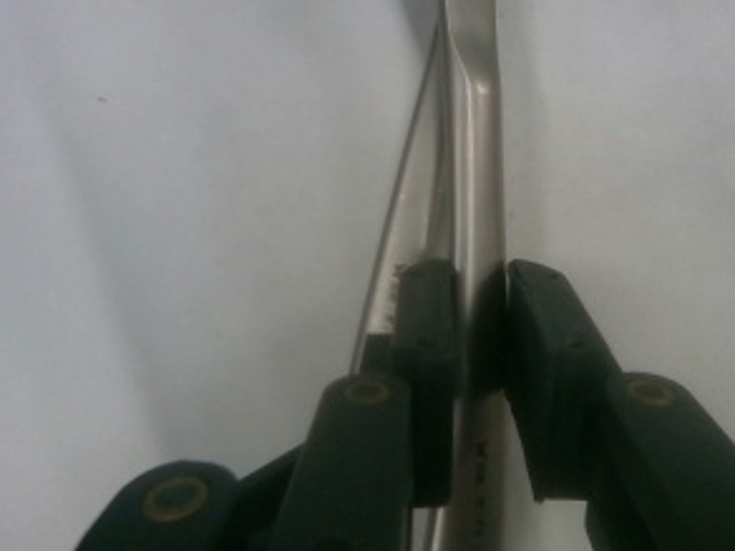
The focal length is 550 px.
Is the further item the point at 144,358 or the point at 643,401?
the point at 144,358

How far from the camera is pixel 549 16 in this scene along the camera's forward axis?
114 mm

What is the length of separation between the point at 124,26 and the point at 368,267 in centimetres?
8.2

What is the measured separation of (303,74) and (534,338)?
0.08 metres

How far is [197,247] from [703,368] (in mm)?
116

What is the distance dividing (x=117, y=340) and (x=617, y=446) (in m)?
0.12

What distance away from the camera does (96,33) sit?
0.444 feet

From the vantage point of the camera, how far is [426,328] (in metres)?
0.07

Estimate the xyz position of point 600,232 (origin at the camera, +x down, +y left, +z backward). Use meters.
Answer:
(-0.009, -0.050, -0.113)

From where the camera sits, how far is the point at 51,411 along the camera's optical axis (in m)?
0.14

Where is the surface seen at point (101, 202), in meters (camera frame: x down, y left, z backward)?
(-0.017, 0.062, -0.136)

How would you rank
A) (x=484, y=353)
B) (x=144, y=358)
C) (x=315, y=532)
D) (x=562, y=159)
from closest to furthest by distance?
(x=315, y=532) < (x=484, y=353) < (x=562, y=159) < (x=144, y=358)

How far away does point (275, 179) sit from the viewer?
0.13 metres

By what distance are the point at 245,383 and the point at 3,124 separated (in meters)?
0.09

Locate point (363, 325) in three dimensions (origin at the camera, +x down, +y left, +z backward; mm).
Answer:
(11, 1, -119)

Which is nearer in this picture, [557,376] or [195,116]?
[557,376]

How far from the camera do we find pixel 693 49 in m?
0.11

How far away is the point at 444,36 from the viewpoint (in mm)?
97

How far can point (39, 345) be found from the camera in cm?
14.1

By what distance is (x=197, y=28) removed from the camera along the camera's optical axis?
13.0 cm

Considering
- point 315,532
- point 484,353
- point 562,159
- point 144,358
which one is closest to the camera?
point 315,532

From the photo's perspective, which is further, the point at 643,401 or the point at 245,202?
the point at 245,202

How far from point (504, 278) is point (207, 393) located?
77 millimetres
